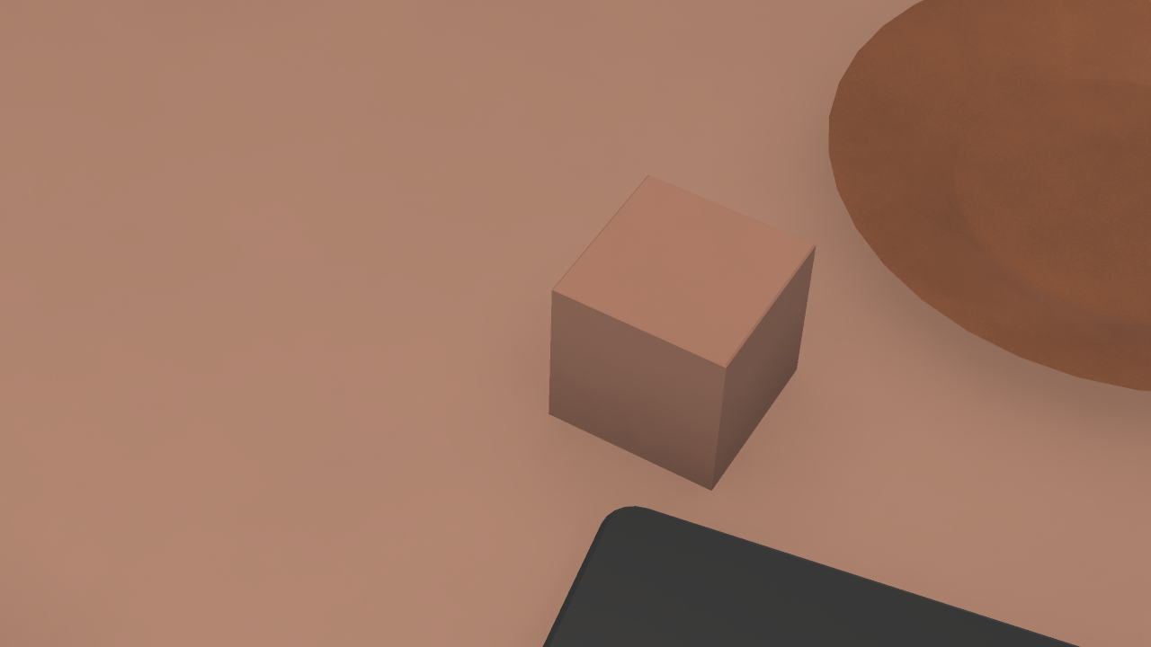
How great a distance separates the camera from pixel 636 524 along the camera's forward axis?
544 mm

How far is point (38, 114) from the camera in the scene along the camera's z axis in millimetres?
660

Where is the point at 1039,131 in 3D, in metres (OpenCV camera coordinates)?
(0.144, -0.060, 0.661)

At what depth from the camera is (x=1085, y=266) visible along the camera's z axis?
24.48 inches

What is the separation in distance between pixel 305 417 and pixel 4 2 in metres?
0.209

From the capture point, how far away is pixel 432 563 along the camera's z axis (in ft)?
1.799

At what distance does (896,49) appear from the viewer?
66.7cm

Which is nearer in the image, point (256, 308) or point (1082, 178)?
point (256, 308)

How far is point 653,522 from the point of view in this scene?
0.544 m

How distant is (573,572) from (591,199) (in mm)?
138

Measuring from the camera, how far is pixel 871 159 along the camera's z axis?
635 mm

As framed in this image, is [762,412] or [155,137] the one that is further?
[155,137]

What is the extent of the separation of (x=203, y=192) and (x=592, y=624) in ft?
0.655

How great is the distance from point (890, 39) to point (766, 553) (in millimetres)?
203

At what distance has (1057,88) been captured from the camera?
67.5 cm

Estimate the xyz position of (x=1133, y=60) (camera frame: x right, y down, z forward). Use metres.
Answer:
(0.179, -0.084, 0.681)

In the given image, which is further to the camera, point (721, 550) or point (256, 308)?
point (256, 308)

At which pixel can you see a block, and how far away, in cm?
(678, 330), 53.7 cm
